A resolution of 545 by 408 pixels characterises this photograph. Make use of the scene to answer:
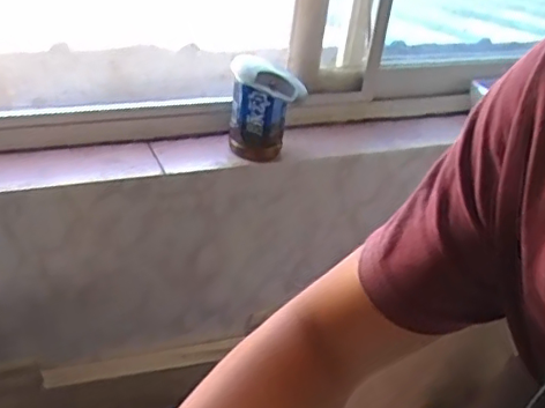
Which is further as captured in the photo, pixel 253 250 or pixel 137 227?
pixel 253 250

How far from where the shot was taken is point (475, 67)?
1.254m

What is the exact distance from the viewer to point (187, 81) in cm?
109.0

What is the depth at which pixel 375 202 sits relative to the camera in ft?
3.751

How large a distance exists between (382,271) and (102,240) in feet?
2.139

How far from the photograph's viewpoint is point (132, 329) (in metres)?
1.069

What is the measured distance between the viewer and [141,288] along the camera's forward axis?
104.6cm

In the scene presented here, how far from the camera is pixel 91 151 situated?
3.293 feet

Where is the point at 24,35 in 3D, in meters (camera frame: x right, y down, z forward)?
(-0.392, -0.266, 1.032)

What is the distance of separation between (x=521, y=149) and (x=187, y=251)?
768 mm

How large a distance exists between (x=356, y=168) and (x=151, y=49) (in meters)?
0.403

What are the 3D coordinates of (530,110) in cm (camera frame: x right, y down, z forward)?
(12.7, -4.6, 32.4)

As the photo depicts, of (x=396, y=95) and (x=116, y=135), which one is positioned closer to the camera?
(x=116, y=135)

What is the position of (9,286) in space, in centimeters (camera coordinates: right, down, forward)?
(-38.0, 11.9, 95.3)

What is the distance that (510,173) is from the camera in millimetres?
339

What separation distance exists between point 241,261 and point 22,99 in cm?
42.8

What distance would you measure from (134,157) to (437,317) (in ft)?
2.329

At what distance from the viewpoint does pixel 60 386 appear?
1.052 m

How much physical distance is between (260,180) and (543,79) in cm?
73.1

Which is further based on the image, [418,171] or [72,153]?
[418,171]

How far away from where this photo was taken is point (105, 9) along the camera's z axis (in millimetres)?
1014
